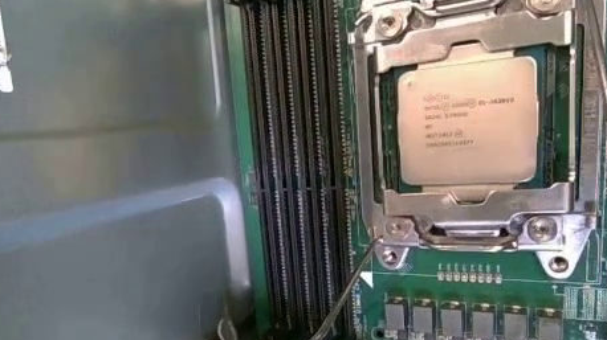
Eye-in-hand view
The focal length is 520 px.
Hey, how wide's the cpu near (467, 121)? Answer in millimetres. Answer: Probably around 43 millimetres.
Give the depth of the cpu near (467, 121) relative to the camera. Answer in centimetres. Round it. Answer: Maybe 17 centimetres.
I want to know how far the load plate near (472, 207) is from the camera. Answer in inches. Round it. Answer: Estimated at 7 inches.
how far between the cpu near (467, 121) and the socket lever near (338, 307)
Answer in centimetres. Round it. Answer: approx 8 centimetres
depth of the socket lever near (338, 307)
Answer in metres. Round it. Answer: I'd estimate 0.20 metres.
